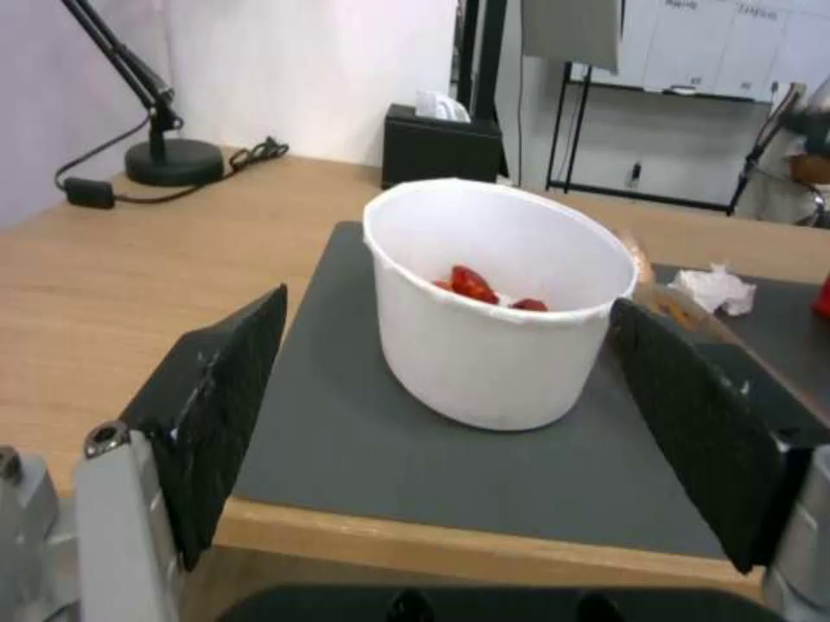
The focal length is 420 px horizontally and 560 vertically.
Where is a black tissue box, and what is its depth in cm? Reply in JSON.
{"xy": [422, 148], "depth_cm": 70.7}
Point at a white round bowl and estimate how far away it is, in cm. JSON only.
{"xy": [497, 368], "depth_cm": 28.7}
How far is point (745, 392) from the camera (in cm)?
7.9
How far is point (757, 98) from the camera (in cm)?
279.6
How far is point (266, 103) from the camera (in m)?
0.811
